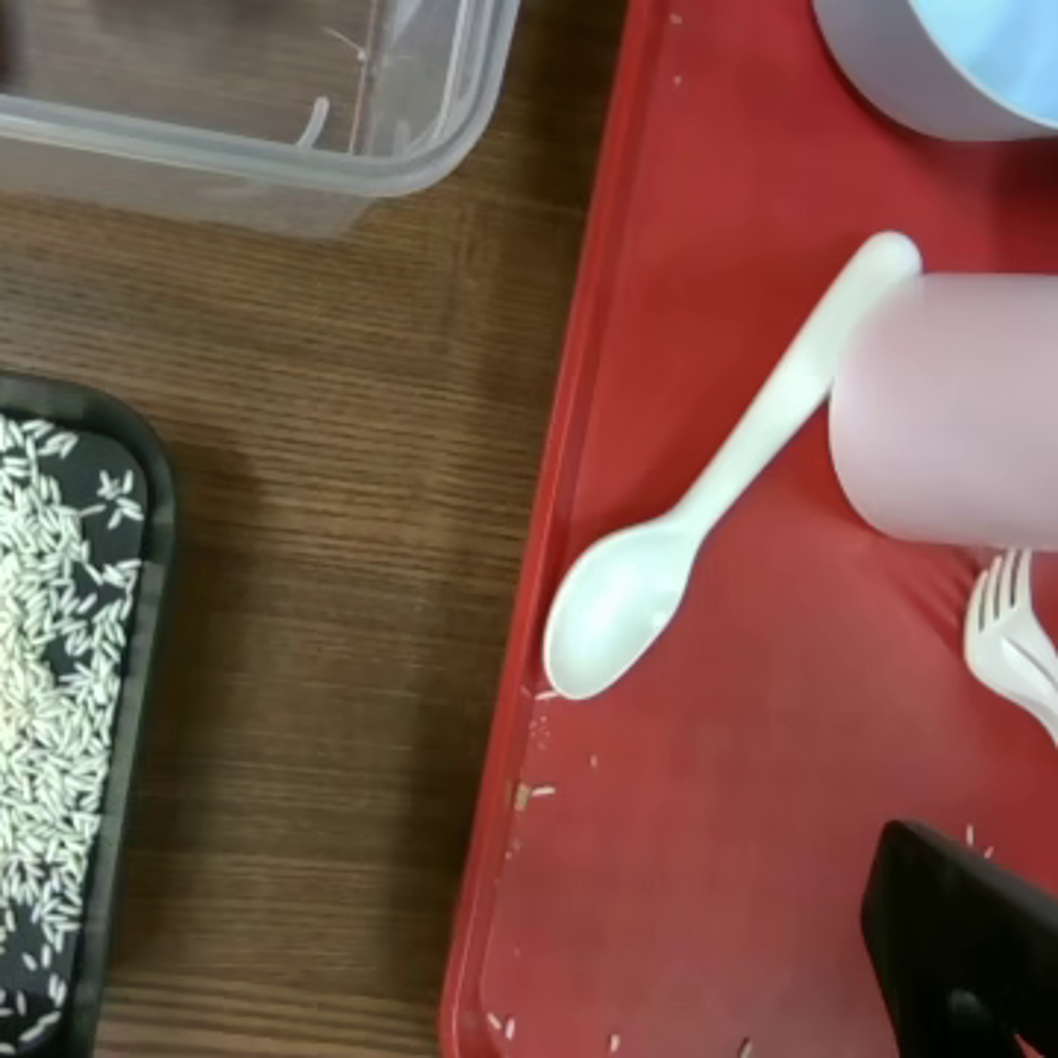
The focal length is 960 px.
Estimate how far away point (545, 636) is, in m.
0.261
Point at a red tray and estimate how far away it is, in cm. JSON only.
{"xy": [800, 724], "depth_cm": 28.3}
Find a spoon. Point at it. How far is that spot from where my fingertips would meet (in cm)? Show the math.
Where the fingertips would meet: pixel (403, 870), depth ≈ 9.5 cm
Spoon: pixel (624, 586), depth ≈ 26.2 cm
Ahead = object depth - fingertip depth = 26.2 - 9.5 = 16.7 cm
Right of the fingertips ≈ 5.9 cm
Down from the fingertips ≈ -1.9 cm
Distance = √(ahead² + right² + down²) = √(16.7² + 5.9² + (-1.9)²) = 17.8 cm
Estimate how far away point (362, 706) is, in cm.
26.1
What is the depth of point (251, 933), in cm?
26.2
